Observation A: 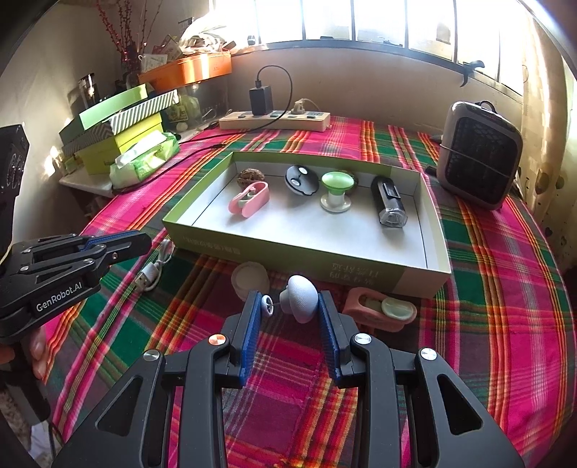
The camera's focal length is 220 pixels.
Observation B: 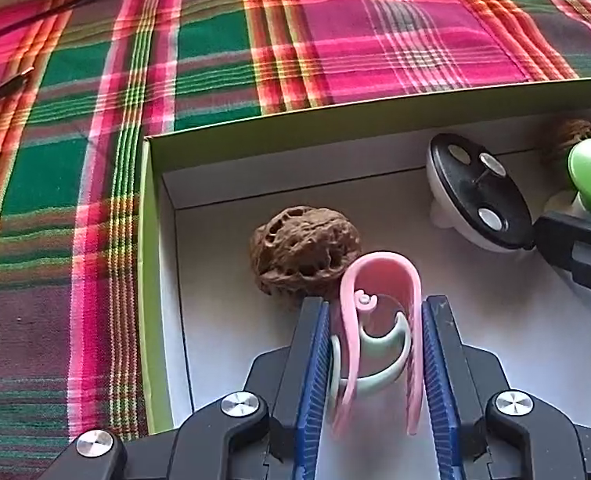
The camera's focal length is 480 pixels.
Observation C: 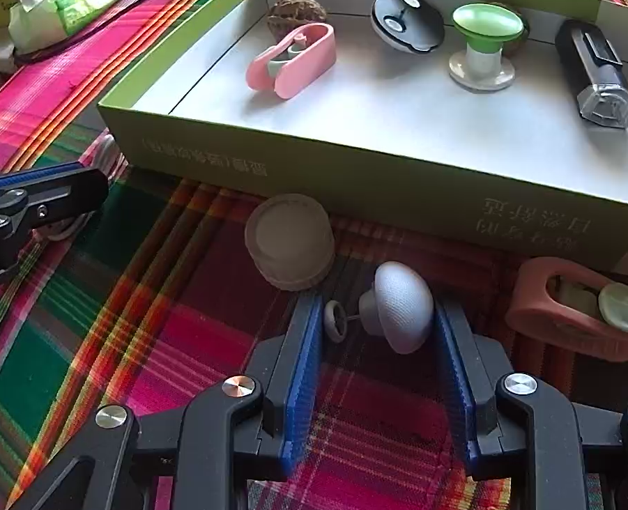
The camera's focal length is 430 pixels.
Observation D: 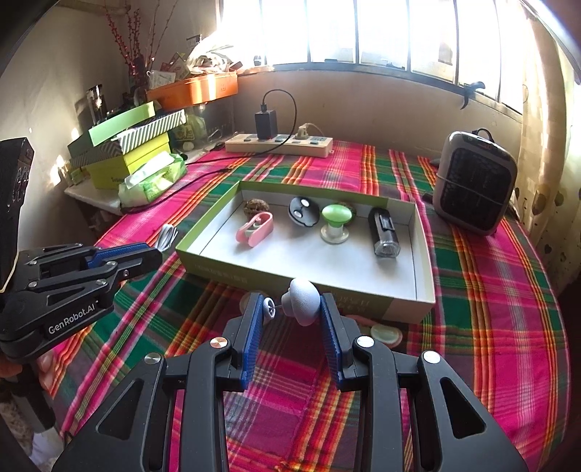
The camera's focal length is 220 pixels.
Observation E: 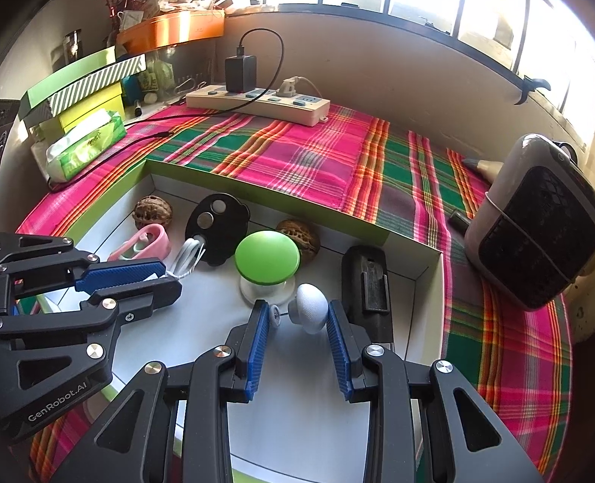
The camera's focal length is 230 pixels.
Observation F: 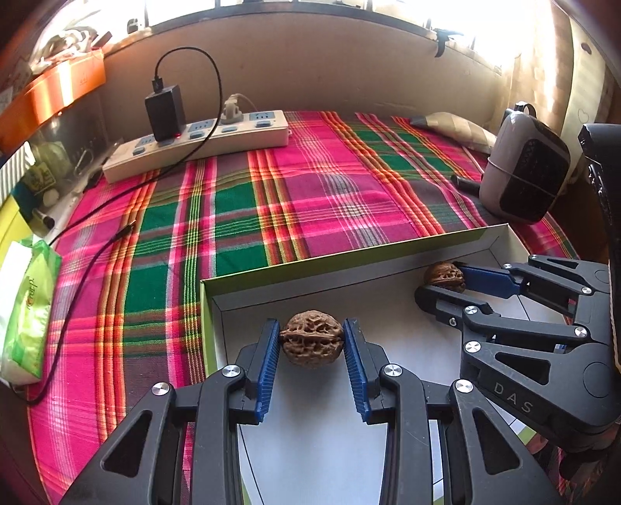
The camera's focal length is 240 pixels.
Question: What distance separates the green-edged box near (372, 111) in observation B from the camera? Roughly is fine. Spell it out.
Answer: Fourteen centimetres.

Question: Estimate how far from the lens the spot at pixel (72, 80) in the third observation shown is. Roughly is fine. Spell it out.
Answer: Twenty-five centimetres.

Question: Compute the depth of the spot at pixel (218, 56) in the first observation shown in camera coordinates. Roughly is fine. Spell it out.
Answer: Forty-three centimetres.

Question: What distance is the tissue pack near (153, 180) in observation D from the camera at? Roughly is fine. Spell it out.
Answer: Thirty-four centimetres.

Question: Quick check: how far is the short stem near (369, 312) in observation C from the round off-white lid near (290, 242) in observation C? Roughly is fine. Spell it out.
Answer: Three centimetres.

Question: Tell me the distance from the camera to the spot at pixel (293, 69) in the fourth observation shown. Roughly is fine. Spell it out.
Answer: Fifty centimetres.

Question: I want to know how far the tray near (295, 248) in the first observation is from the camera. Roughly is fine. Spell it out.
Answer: Fifteen centimetres.

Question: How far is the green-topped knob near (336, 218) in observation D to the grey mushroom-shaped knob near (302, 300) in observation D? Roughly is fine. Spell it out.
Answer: Fourteen centimetres.

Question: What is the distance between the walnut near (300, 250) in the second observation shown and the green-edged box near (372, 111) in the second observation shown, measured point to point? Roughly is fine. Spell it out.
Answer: Five centimetres.

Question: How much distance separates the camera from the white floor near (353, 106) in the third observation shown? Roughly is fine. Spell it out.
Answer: Eighteen centimetres.

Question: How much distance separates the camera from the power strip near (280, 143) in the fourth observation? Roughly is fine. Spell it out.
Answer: Forty-five centimetres.

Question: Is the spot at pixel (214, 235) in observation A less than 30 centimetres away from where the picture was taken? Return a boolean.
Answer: True

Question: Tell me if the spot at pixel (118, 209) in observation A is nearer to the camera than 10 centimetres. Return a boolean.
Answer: False

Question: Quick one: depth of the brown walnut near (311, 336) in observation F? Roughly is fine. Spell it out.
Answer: Ten centimetres.

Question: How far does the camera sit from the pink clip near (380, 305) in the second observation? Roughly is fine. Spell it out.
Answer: Thirteen centimetres.

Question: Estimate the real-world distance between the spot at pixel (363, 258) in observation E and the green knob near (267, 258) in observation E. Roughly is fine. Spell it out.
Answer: Six centimetres.

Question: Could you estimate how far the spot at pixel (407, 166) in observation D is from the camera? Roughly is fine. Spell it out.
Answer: Forty-one centimetres.

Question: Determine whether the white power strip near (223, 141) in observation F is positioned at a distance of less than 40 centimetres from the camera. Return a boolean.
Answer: True

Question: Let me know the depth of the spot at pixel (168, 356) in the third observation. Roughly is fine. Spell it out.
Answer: Thirteen centimetres.

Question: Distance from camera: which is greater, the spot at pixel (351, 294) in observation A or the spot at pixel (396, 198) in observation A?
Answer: The spot at pixel (396, 198) in observation A.

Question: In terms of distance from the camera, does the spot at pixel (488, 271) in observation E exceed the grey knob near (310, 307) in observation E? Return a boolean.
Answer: True

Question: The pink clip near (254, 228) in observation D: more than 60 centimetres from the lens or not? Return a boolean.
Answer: False

